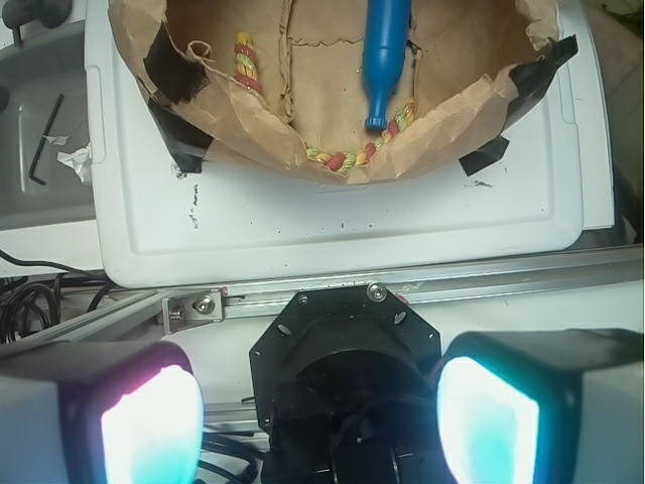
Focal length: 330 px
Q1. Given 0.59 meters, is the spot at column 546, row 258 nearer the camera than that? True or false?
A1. True

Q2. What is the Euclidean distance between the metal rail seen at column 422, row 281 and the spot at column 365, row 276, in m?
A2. I get 0.046 meters.

